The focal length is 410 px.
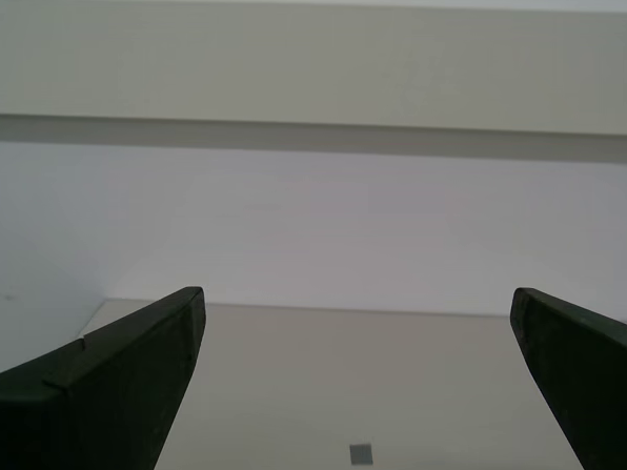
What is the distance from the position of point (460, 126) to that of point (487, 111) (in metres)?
0.031

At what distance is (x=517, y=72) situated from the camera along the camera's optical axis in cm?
42.3

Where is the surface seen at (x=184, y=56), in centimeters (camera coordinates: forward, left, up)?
(42.6, 13.2, 18.3)

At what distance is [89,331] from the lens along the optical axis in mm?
584

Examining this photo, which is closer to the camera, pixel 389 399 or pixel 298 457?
pixel 298 457

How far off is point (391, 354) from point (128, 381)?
0.517 metres

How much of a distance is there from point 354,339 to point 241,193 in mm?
251

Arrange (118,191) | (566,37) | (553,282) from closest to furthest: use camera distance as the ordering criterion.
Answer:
(566,37) < (118,191) < (553,282)

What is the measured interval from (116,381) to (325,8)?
41.5 cm

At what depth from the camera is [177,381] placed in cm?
9.1

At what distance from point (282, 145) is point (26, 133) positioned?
0.316 m

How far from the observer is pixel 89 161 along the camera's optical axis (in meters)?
0.529

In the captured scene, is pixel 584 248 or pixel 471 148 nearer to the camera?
pixel 471 148

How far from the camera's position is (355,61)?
0.422 meters

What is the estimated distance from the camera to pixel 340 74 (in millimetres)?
429

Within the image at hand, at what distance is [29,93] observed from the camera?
44.9cm

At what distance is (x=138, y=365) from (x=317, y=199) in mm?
475

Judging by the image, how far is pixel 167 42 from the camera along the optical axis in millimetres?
420

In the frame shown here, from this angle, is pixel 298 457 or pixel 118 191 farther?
pixel 118 191

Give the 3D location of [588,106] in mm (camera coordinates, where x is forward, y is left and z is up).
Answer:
(439, -294, 137)

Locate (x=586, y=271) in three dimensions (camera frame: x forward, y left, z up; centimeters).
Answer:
(58.3, -38.9, -5.3)

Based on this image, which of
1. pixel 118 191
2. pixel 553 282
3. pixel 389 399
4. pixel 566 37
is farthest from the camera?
pixel 553 282

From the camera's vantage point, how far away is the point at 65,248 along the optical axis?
59.5 centimetres
